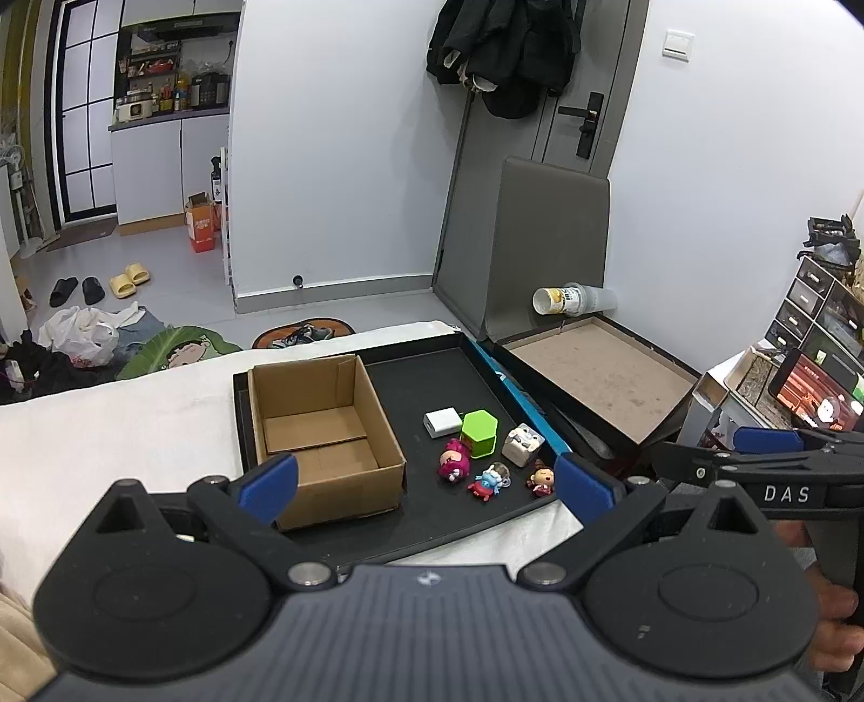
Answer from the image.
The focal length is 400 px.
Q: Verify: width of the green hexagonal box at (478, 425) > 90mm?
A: no
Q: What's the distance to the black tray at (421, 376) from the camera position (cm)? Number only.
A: 68.9
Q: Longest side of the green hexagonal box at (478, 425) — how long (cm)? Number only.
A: 7.0
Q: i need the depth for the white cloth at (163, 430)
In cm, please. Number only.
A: 50.7
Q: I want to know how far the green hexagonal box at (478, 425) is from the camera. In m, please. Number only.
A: 0.550
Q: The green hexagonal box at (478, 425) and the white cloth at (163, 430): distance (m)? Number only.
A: 0.473
